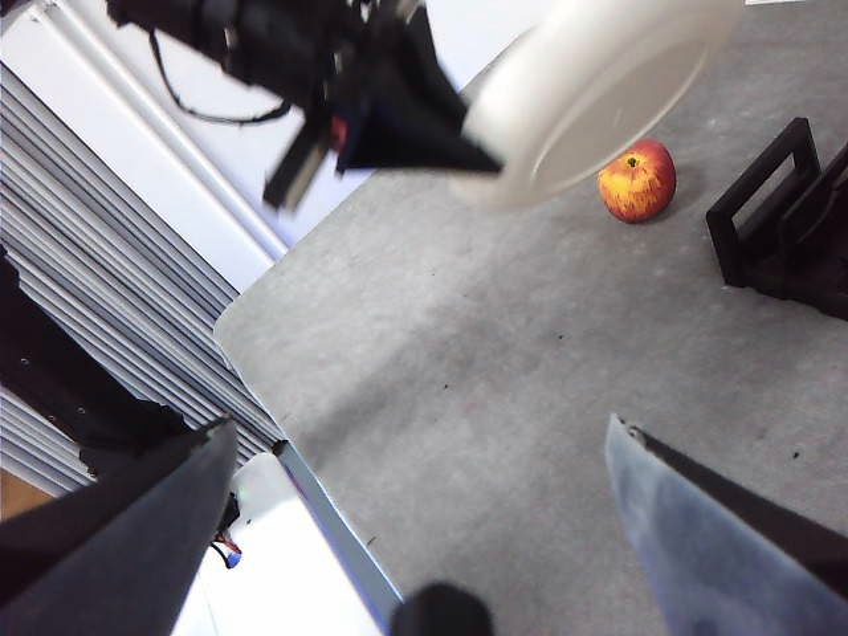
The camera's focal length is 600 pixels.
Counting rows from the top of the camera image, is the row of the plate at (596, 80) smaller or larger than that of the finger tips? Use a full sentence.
The row number is smaller for the plate at (596, 80).
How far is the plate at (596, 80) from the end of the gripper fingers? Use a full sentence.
The straight-line distance between the gripper tips and the plate at (596, 80) is 0.232 metres.
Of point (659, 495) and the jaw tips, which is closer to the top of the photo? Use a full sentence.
The jaw tips are nearer the top of the photo than point (659, 495).
